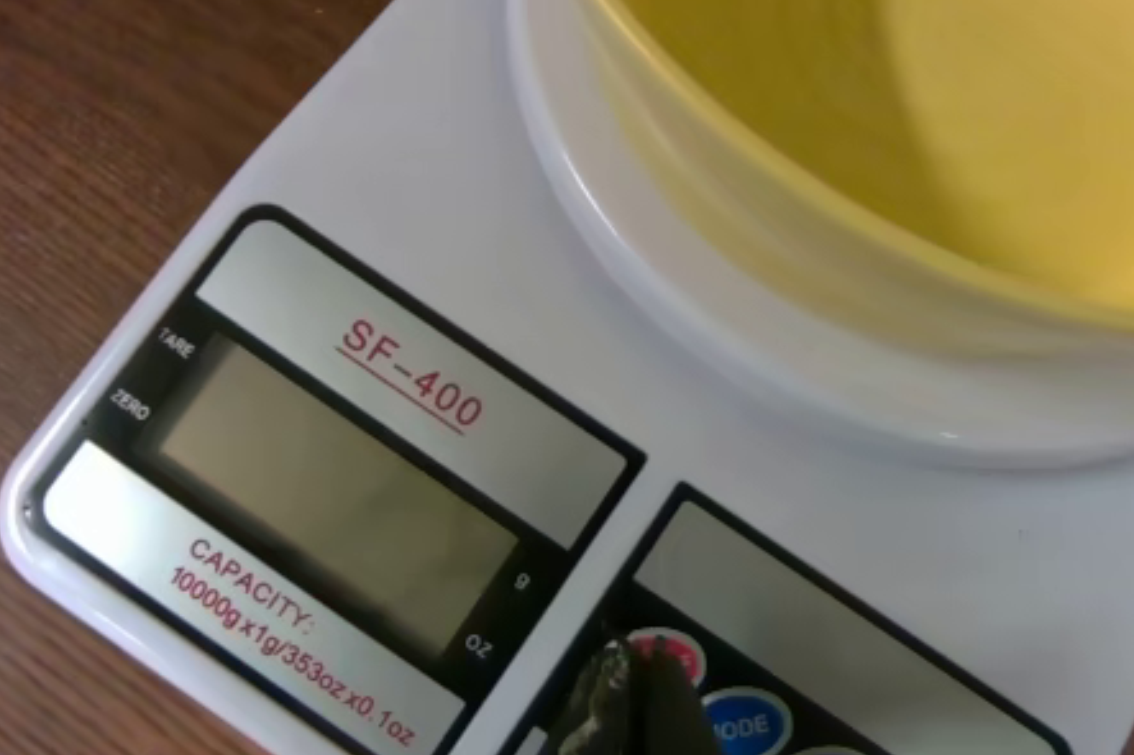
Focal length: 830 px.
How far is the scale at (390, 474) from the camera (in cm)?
11.9
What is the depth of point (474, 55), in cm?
12.7
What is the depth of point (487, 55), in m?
0.13
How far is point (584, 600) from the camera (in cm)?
11.5
